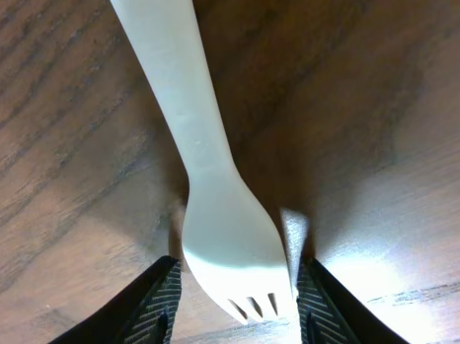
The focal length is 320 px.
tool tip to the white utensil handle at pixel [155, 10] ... 7 cm
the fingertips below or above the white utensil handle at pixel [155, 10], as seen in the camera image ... below
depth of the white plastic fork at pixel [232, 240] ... 9 cm
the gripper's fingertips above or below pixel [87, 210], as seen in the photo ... below
